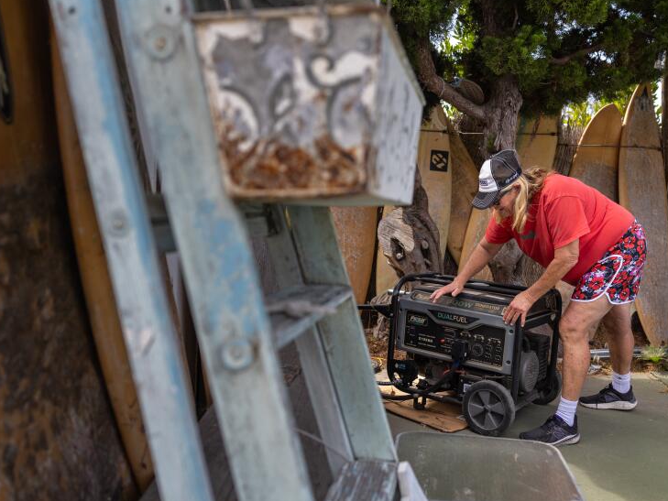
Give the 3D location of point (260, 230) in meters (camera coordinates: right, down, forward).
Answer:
(-0.15, -0.04, 1.18)

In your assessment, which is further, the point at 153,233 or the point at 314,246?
the point at 314,246

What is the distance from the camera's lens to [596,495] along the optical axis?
259 cm

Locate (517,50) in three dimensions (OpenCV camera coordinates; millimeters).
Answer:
(1156, -1261, 3734)

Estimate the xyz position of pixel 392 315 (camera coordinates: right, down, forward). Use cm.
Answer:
(34, 38, 342)

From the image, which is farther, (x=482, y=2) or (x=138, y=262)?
(x=482, y=2)

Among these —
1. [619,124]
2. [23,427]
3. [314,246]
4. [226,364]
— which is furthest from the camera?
[619,124]

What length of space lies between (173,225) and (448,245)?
14.8 ft

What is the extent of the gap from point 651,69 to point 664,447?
261 cm

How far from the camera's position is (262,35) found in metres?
0.73

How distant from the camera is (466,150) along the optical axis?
505cm

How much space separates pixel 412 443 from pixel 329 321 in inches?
42.1

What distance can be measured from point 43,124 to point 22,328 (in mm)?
466

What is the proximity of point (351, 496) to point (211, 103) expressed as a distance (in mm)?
798

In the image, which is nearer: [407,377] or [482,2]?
[407,377]

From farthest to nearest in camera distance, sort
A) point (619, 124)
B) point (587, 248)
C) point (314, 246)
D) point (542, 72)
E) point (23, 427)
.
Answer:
point (619, 124) → point (542, 72) → point (587, 248) → point (314, 246) → point (23, 427)

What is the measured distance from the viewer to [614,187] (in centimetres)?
506

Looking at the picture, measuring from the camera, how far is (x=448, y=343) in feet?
10.7

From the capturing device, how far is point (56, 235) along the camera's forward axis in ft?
4.20

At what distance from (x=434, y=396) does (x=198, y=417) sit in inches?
62.8

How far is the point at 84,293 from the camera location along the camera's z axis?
4.38 feet

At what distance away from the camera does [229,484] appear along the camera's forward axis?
1.41 metres

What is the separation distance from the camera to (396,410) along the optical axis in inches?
136
